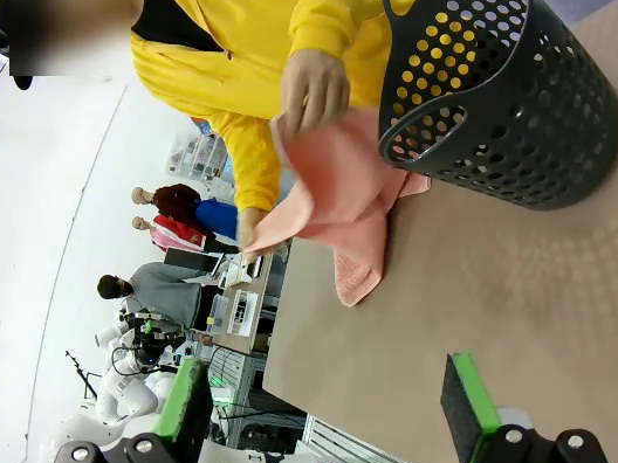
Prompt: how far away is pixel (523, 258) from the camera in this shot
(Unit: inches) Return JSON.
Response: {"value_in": 18.3}

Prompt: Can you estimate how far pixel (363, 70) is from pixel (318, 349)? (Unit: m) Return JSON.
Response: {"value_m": 0.593}

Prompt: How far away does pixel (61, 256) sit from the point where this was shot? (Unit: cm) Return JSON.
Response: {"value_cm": 381.5}

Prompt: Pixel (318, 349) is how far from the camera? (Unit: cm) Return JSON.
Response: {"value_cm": 91.9}

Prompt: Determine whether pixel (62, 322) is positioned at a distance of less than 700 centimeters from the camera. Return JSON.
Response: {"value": true}

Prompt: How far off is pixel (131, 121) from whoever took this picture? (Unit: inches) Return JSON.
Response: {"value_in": 168.4}

